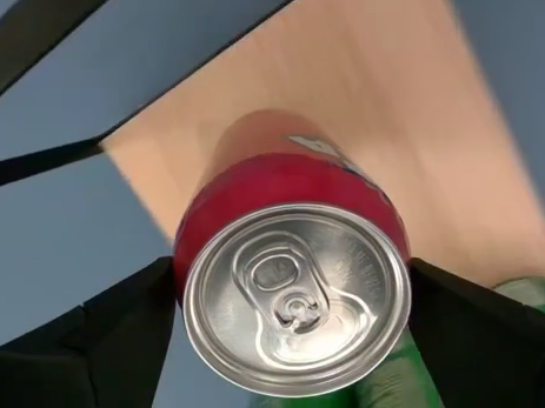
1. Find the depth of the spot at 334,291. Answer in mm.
90 mm
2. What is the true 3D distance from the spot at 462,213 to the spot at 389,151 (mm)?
49 mm
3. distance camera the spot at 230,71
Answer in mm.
206 mm
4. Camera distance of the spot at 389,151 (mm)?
199 mm
